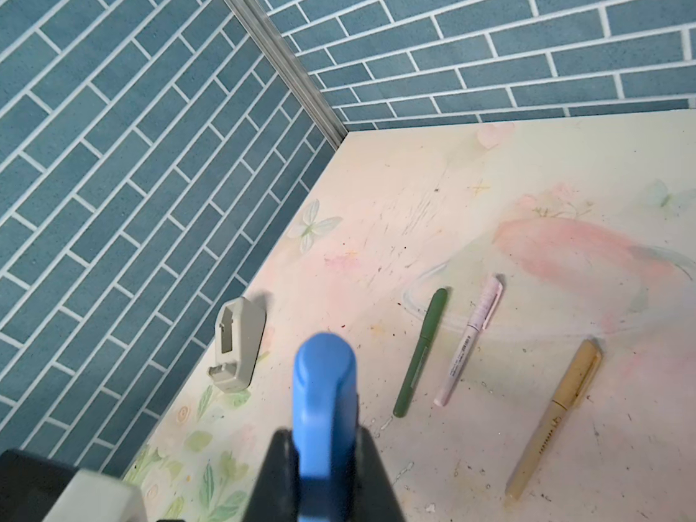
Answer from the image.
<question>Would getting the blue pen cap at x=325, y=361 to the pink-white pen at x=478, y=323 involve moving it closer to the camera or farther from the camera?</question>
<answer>Farther</answer>
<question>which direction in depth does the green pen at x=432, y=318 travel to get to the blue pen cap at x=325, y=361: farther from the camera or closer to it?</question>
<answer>Closer</answer>
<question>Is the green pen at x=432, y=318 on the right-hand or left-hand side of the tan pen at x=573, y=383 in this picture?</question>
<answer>Left</answer>
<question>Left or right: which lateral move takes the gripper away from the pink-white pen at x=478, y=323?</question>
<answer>Left</answer>
